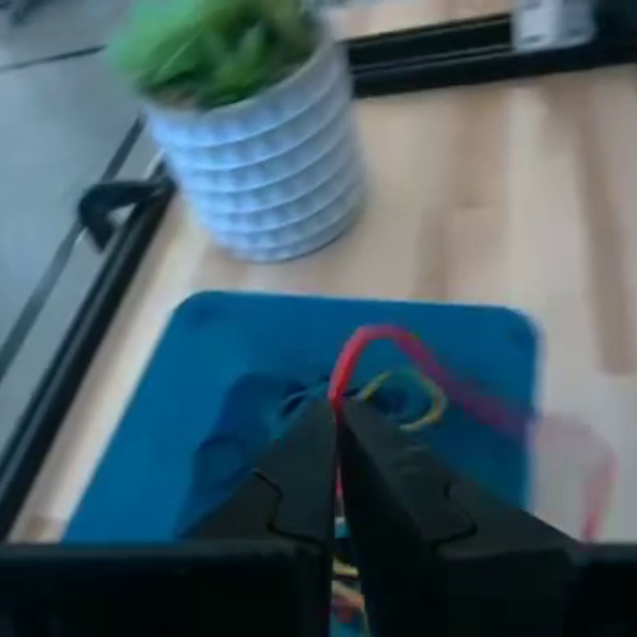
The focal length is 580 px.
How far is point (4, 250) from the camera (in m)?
2.076
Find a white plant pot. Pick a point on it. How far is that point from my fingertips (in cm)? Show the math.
Where the fingertips would meet: pixel (337, 424), depth ≈ 11.0 cm
White plant pot: pixel (262, 153), depth ≈ 33.6 cm
Ahead = object depth − fingertip depth = 33.6 − 11.0 = 22.6 cm
Right of the fingertips ≈ -2.3 cm
Down from the fingertips ≈ -11.9 cm
Total distance = √(ahead² + right² + down²) = √(22.6² + (-2.3)² + (-11.9)²) = 25.6 cm
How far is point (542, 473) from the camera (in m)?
0.272
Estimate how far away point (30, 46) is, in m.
3.262
